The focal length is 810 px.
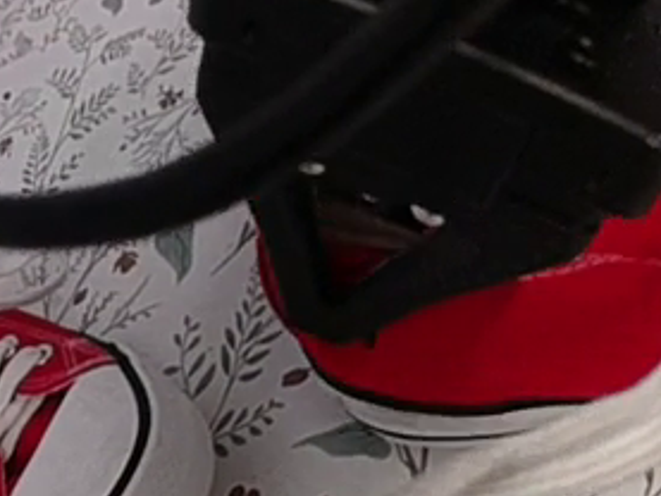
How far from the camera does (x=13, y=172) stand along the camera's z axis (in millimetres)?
410

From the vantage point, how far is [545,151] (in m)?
0.103

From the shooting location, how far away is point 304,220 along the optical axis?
0.492 feet

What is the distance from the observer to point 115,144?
1.255 feet

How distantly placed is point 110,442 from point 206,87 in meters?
0.138

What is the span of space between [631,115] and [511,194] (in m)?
0.021

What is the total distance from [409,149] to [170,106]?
290 millimetres

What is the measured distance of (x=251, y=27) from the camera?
0.098m

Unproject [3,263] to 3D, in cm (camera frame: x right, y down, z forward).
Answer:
(-15.5, 0.6, 36.5)

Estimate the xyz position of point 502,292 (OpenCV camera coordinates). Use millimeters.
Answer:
(41, 10, 192)

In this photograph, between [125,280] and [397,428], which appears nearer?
[397,428]

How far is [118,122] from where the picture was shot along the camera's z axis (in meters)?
0.394

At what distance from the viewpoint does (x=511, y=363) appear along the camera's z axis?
186mm

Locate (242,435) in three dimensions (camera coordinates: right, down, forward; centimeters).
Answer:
(-2.9, 6.1, 26.0)

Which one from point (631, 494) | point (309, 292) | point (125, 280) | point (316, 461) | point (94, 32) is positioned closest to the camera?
point (309, 292)

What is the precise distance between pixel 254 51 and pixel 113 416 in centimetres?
15.4

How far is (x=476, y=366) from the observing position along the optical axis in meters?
0.190

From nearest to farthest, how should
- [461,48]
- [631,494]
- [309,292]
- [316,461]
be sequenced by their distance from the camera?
[461,48]
[309,292]
[631,494]
[316,461]

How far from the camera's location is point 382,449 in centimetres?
23.8

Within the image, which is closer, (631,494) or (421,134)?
(421,134)

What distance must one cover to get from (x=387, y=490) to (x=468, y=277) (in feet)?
0.353

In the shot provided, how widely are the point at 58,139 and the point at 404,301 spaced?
301 mm

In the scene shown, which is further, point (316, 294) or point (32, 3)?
point (32, 3)
